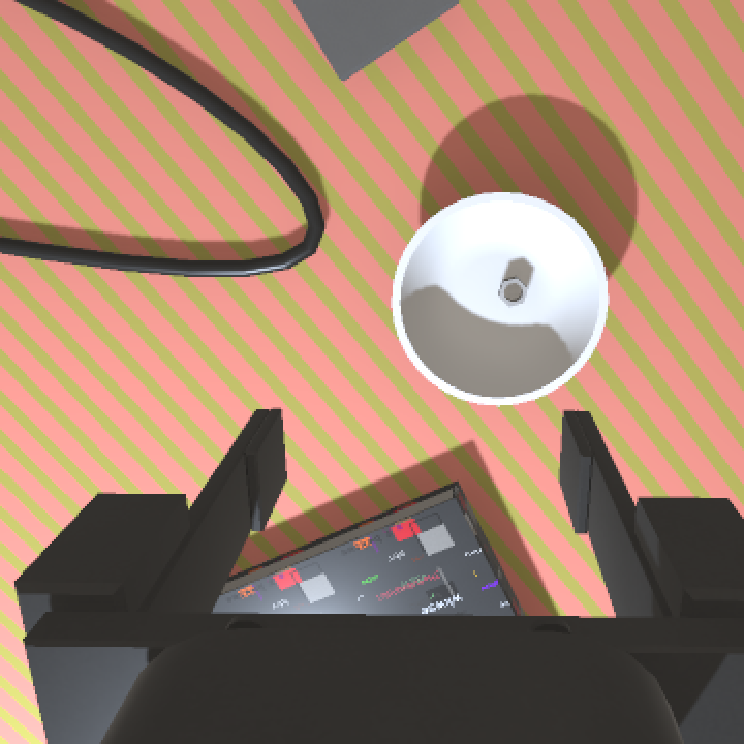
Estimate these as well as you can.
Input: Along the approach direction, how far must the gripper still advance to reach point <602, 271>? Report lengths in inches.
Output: approx. 4.1 in
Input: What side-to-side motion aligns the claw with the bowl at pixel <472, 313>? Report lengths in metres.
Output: right: 0.015 m
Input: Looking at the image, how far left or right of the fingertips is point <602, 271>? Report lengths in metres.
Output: right: 0.059 m
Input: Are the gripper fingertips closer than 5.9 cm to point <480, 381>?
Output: no
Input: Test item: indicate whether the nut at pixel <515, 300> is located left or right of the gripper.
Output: right
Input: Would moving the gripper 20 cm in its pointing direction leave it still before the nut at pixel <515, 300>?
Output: no
